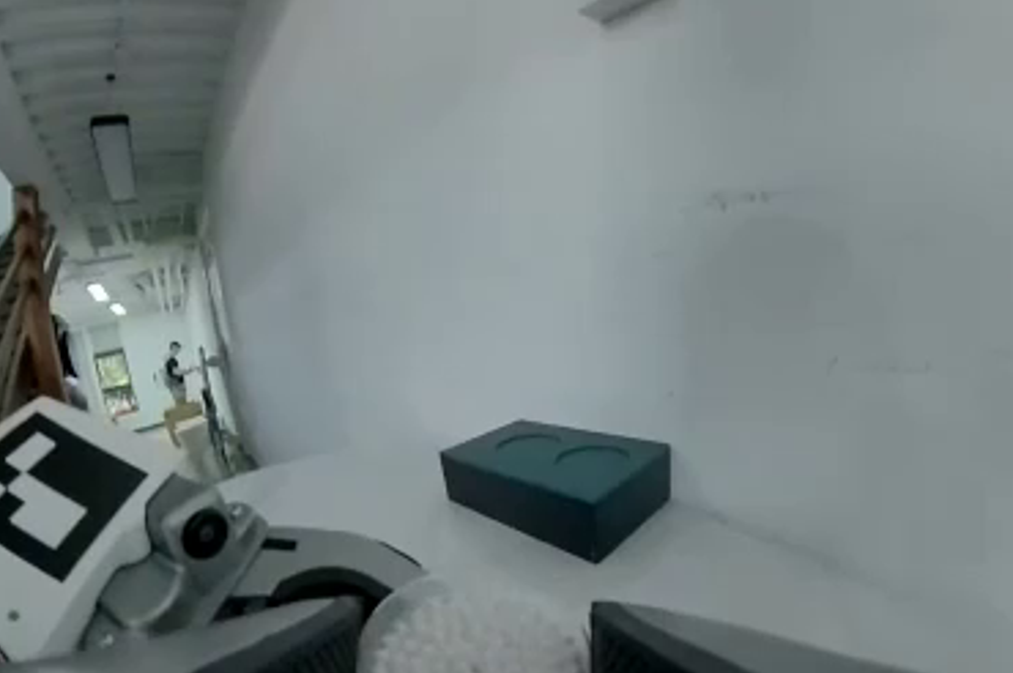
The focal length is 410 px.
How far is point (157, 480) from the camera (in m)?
0.120
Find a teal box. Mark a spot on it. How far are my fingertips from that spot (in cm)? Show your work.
Where the fingertips would meet: at (446, 589), depth ≈ 10.7 cm
Teal box: at (554, 480), depth ≈ 39.7 cm
Forward = object depth − fingertip depth = 39.7 − 10.7 = 29.0 cm
Right of the fingertips ≈ 8.8 cm
Down from the fingertips ≈ 3.0 cm
Distance = √(forward² + right² + down²) = √(29.0² + 8.8² + 3.0²) = 30.5 cm
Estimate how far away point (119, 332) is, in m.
3.458
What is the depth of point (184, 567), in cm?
11.2
